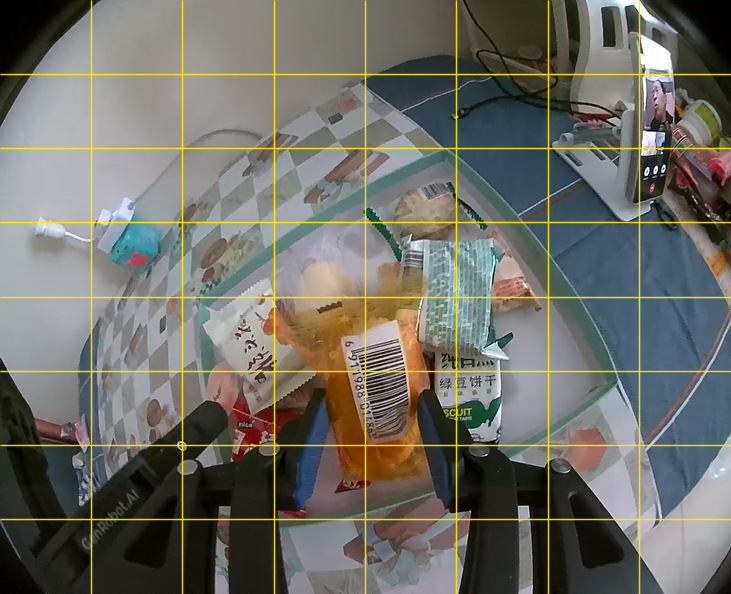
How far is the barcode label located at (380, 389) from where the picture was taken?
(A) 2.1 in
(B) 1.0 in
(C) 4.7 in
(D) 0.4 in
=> (C) 4.7 in
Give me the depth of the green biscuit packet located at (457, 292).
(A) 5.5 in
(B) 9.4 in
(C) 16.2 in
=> (A) 5.5 in
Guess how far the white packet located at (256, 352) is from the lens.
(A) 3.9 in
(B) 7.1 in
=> (B) 7.1 in
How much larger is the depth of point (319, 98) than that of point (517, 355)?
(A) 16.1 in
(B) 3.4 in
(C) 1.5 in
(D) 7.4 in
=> (D) 7.4 in
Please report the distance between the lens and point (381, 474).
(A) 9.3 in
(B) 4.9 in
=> (B) 4.9 in
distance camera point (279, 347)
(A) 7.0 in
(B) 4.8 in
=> (A) 7.0 in
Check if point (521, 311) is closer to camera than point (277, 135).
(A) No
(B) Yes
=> (B) Yes
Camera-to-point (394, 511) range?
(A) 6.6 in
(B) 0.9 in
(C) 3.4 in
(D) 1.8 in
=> (A) 6.6 in
